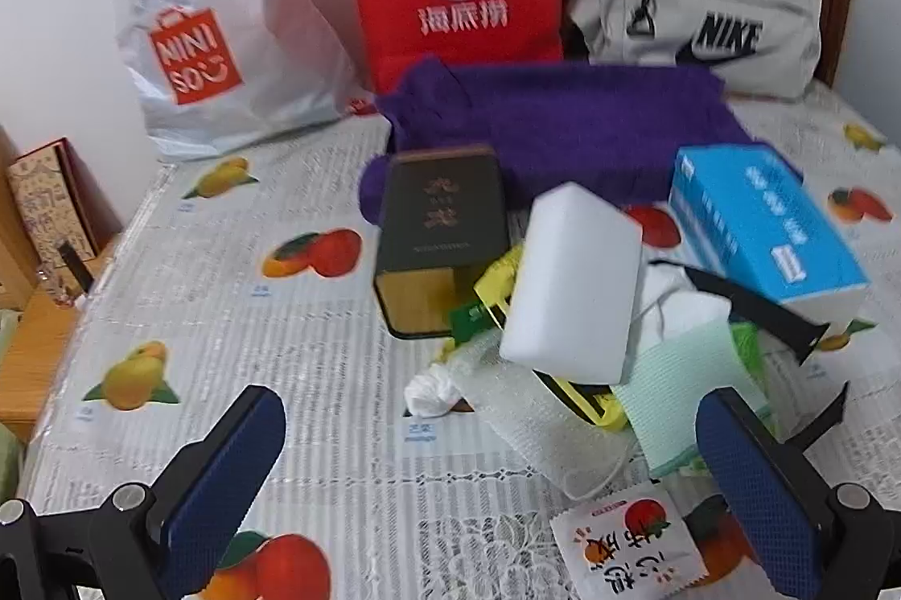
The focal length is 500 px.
In this photo, the way the purple towel @ (604, 128) must go, left or right, to reach the blue tissue pack is right.
In image terms, the vertical direction the blue tissue pack must move to reach the purple towel @ (604, 128) is up.
Pushing the purple towel @ (604, 128) to the white sponge moves it, in depth from the camera, closer
Pushing the blue tissue pack to the purple towel @ (604, 128) moves it, in depth from the camera, farther
Vertical direction of the purple towel @ (604, 128) from the white sponge in the frame: up
Which way the blue tissue pack moves to reach the white sponge, left or right in the image: left.
